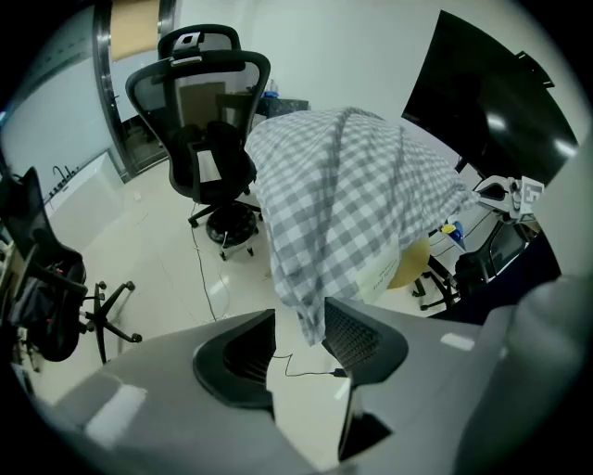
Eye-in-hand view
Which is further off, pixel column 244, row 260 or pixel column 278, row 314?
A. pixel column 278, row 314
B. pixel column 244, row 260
B

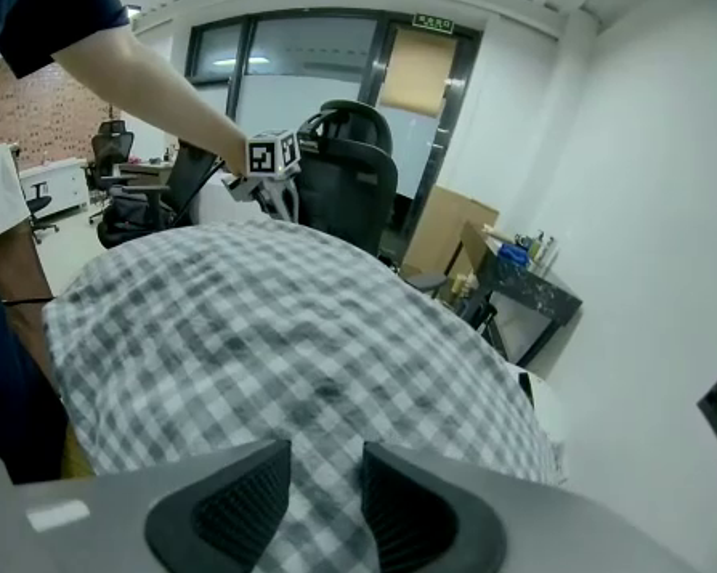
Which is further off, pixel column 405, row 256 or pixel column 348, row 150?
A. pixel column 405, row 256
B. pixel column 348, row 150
A

